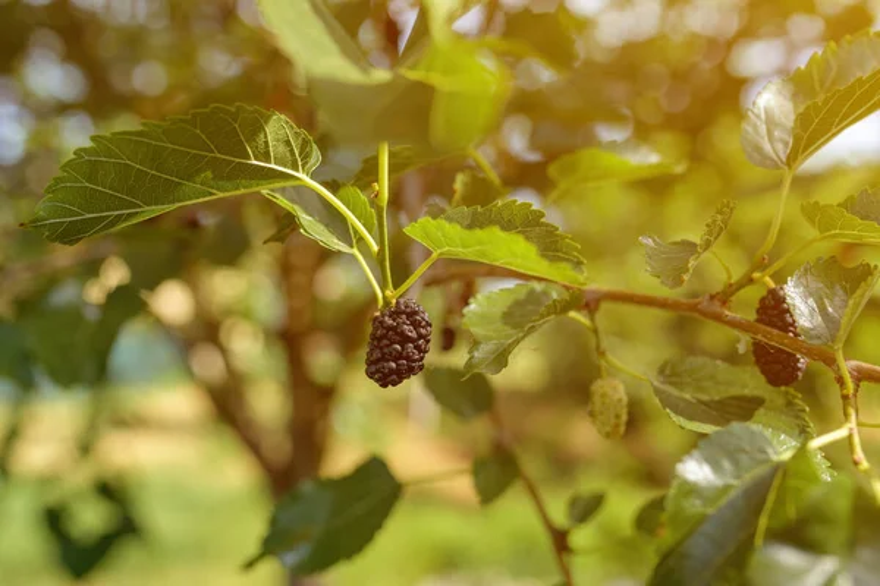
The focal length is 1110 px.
(1) Distance between the green leaf at x=173, y=170 and the ripe mulberry at x=773, y=355 please
(Unit: cm) No need to be exact. Reply in plain English.
Solution: 15 centimeters
(2) Quick one: the point at x=382, y=362 nearer the lens than the point at x=336, y=69?
Solution: Nope
(3) Where along the depth axis is the green leaf at x=173, y=170, counting from the camera? (Unit: cm) No need to be exact. Reply in plain English.
Solution: Its depth is about 24 centimeters.
(4) closest to cam between the ripe mulberry at x=773, y=355 and the point at x=374, y=485? Reply in plain English.
Solution: Going with the ripe mulberry at x=773, y=355.
(5) How far is the point at x=480, y=346 from me, looking through this camera? (Unit: cm) No need to be exact. Reply in plain English.
Solution: The camera is 25 centimeters from the point at x=480, y=346.
(6) How far apart, point to point, are the point at x=382, y=362 and the point at x=480, y=346? (Unit: cm) No need to be exact. Reply in plain English.
Solution: 2 centimeters or so.
